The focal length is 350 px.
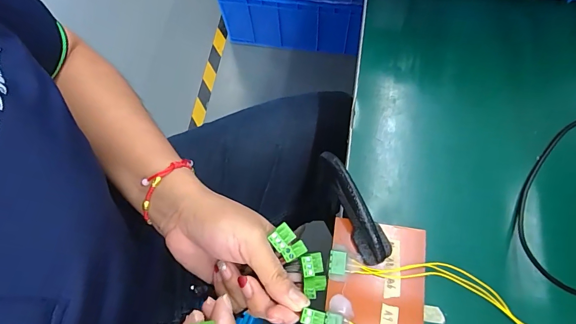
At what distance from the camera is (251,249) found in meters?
0.262

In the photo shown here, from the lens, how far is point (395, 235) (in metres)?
0.284

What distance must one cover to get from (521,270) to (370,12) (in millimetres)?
295

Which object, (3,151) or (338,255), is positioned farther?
(338,255)

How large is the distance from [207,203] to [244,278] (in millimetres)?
67

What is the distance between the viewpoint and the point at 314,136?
1.569 feet

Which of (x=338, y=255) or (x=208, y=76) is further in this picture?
(x=208, y=76)

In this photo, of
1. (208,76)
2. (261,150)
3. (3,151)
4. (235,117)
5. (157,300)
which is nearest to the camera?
(3,151)

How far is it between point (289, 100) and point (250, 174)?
134 millimetres

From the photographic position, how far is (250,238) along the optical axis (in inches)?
10.27

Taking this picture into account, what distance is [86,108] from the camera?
1.030 feet

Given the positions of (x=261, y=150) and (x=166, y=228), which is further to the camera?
(x=261, y=150)

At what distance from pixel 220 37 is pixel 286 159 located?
3.046 ft

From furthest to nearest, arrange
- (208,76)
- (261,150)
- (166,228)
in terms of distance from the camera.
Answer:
(208,76), (261,150), (166,228)

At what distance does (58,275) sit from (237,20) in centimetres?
108.2

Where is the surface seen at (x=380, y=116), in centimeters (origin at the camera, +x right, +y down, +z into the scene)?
(8.8, -4.3, 33.6)

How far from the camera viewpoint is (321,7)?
1039 millimetres

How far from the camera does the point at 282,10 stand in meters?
1.075

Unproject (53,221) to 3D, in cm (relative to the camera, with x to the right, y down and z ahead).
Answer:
(-14.0, 3.5, 21.2)

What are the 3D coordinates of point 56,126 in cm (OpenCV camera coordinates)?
(-14.9, -2.3, 22.6)

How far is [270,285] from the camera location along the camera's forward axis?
26.4cm

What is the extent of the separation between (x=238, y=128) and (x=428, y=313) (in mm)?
338

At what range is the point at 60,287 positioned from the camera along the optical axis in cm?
21.4
